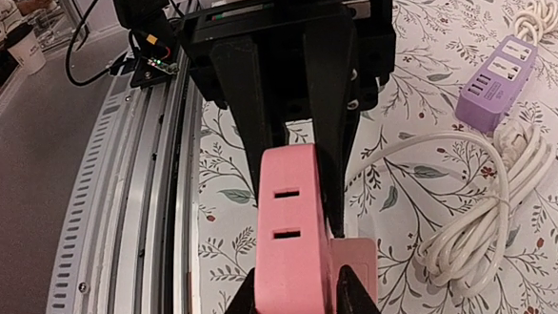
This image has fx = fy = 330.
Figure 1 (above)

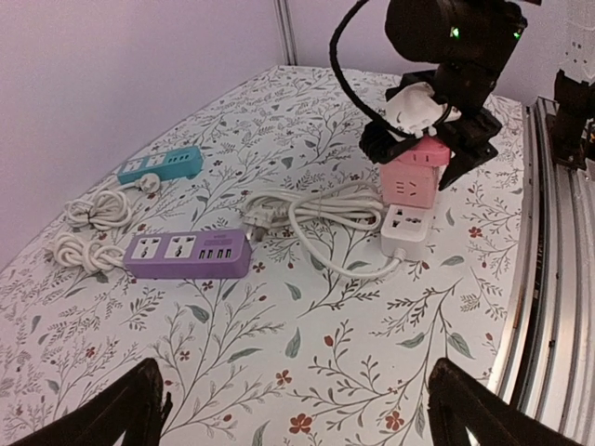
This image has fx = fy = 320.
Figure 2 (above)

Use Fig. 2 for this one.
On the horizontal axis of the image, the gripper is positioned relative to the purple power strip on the right.
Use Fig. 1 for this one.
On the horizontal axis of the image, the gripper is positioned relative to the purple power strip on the left.
